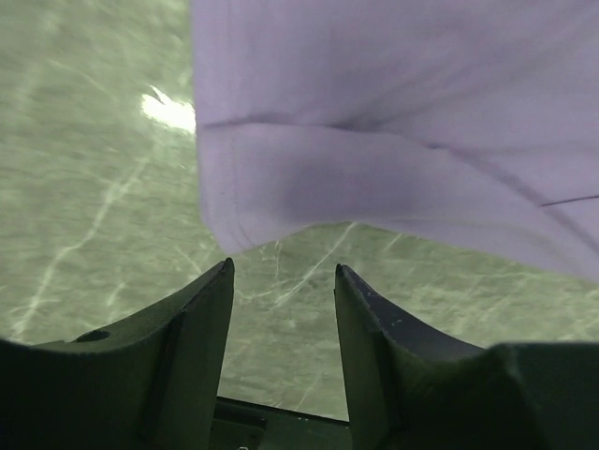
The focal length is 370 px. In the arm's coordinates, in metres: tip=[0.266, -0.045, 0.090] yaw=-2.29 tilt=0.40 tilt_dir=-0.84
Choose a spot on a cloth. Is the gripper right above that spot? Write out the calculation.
Cloth: pixel (431, 119)
Going straight down, the gripper lands at: (283, 195)
Error right in the picture ≈ 0.084 m
Error up in the picture ≈ 0.044 m
Picture right, in the arm's axes = (cos(yaw), sin(yaw)) = (cos(-2.29), sin(-2.29)) = (-0.659, -0.752)
Picture up, in the arm's axes = (-sin(yaw), cos(yaw)) = (0.752, -0.659)
Move = error right × picture right + error up × picture up = 0.084 × (-0.659, -0.752) + 0.044 × (0.752, -0.659) = (-0.022, -0.092) m
New position = tip + move = (0.266, -0.045) + (-0.022, -0.092) = (0.244, -0.137) m
Length of the move = √((-0.022)² + (-0.092)²) = 0.095 m
Lined up (within 0.02 m)? 0.095 ≥ 0.02, so no
